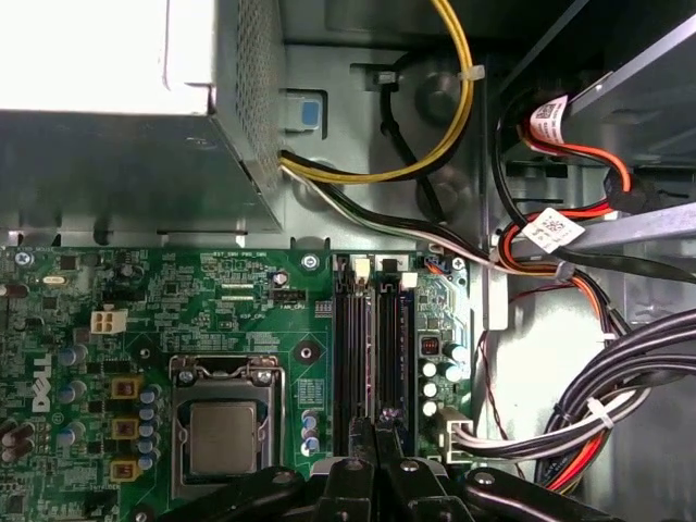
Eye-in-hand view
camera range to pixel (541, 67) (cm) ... 18.1
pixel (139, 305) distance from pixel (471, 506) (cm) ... 16.9
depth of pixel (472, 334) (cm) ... 22.2
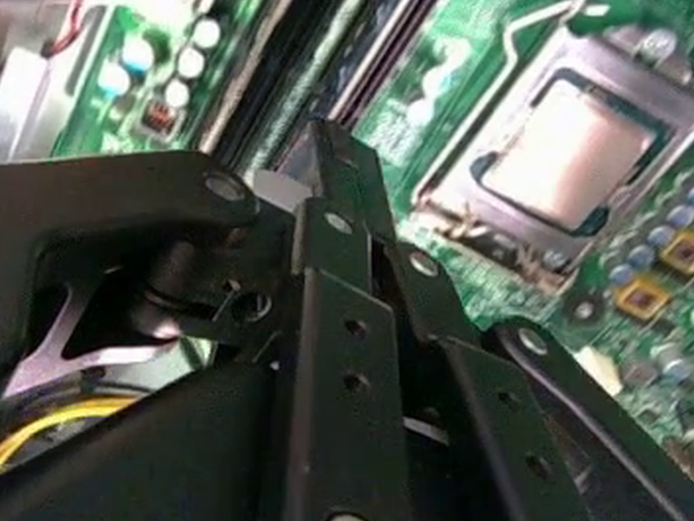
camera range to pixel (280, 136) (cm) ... 20.1
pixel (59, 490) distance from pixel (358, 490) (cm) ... 2.6
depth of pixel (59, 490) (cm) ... 6.5
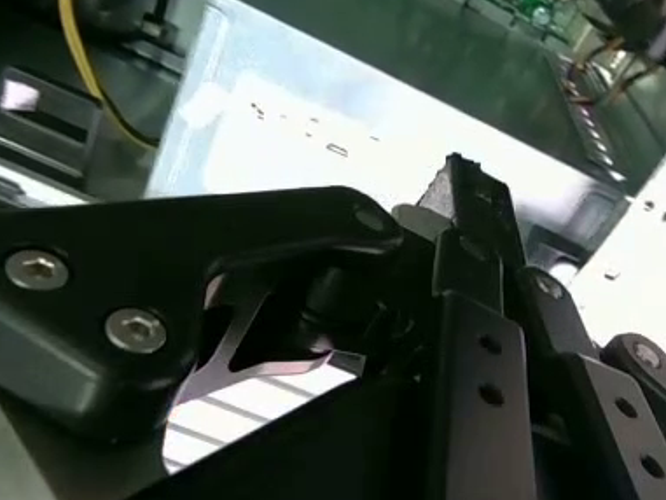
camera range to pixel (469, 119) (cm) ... 20.9
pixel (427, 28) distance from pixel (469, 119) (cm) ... 7.6
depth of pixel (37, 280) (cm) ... 8.0
